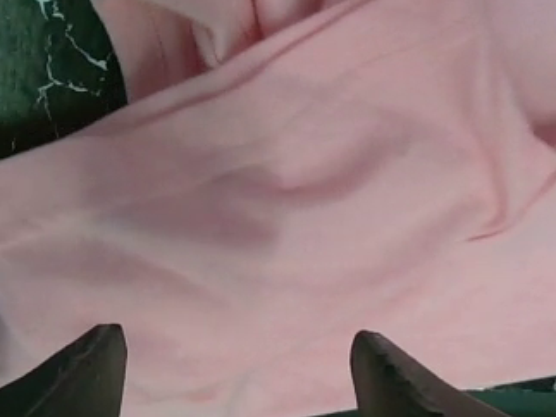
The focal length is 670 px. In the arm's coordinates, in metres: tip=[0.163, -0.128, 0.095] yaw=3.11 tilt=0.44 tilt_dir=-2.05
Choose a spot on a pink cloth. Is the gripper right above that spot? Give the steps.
Pink cloth: at (498, 18)
Spot straight below the gripper: (205, 249)
Offset right in the picture ≈ 0.101 m
Offset up in the picture ≈ 0.057 m
Picture right, in the arm's axes = (cos(yaw), sin(yaw)) = (cos(3.11), sin(3.11)) = (-1.000, 0.032)
Picture up, in the arm's axes = (-sin(yaw), cos(yaw)) = (-0.032, -1.000)
Move = offset right * picture right + offset up * picture up = 0.101 * (-1.000, 0.032) + 0.057 * (-0.032, -1.000) = (-0.103, -0.054) m
Target = tip + move = (0.163, -0.128) + (-0.103, -0.054) = (0.060, -0.182) m
Distance to move = sqrt((-0.103)^2 + (-0.054)^2) = 0.116 m
Lined up (within 0.02 m)? 0.116 >= 0.02, so no
